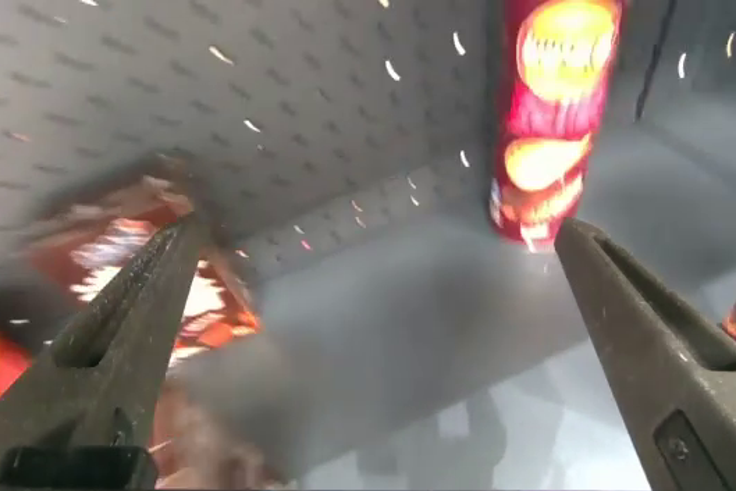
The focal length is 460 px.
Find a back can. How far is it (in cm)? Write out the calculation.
Position in the image: (546, 125)
Edges: (503, 119), (598, 126)
Size in the image = √((598 − 503)² + (126 − 119)²) = 95 px
Real size ≈ 5.3 cm
Distance = focal length × real size / size in the image = 460 × 5.3 / 95 = 25.7 cm
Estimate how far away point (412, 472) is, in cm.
27.8
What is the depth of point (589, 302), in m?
0.105
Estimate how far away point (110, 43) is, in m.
0.236
